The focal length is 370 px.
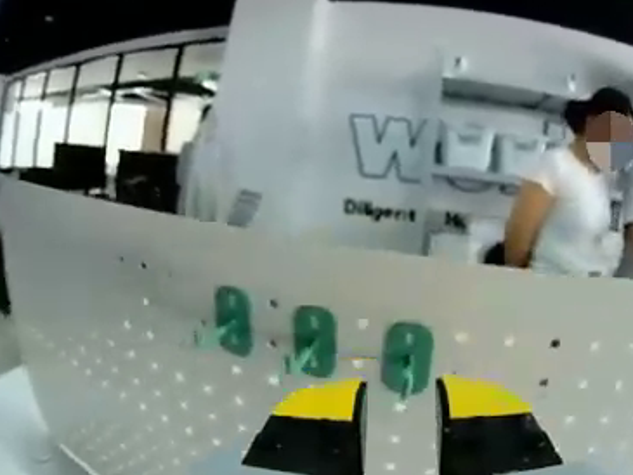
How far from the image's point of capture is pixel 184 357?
23.8cm

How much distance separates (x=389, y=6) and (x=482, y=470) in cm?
305.7

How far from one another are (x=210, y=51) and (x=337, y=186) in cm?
211.5

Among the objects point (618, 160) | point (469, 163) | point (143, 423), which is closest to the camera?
point (143, 423)

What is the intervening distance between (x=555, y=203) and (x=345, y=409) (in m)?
1.110

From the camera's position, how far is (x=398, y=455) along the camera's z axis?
198mm

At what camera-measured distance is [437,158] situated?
1973 mm

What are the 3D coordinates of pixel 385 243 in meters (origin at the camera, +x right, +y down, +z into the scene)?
(0.515, 0.047, 2.707)

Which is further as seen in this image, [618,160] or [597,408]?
[618,160]

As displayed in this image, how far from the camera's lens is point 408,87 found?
2493 mm

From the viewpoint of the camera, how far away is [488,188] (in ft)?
7.905

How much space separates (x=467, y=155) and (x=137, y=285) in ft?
6.409

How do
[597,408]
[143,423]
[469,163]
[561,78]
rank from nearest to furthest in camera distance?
1. [597,408]
2. [143,423]
3. [469,163]
4. [561,78]

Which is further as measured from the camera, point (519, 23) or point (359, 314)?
point (519, 23)

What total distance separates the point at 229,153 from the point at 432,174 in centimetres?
155.8

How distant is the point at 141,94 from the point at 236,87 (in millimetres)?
1852

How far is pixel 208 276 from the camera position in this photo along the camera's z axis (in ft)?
0.718

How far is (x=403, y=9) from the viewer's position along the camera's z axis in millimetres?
2406

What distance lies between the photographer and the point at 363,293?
0.188 meters

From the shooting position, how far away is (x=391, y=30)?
8.080 ft

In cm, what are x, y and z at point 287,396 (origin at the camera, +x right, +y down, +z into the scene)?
(-2.2, 9.8, 21.5)

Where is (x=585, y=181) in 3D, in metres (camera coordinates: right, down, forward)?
(0.809, -0.164, 0.892)
